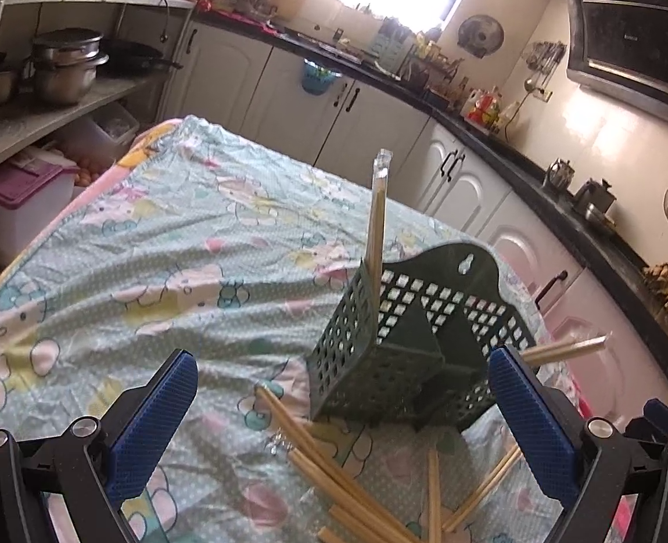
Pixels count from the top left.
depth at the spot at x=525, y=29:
167.6 cm
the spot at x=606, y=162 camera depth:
112.4 cm
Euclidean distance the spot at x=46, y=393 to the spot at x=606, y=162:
171.8 cm
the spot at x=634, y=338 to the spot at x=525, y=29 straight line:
217.5 cm
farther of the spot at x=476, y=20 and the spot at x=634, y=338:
The spot at x=476, y=20
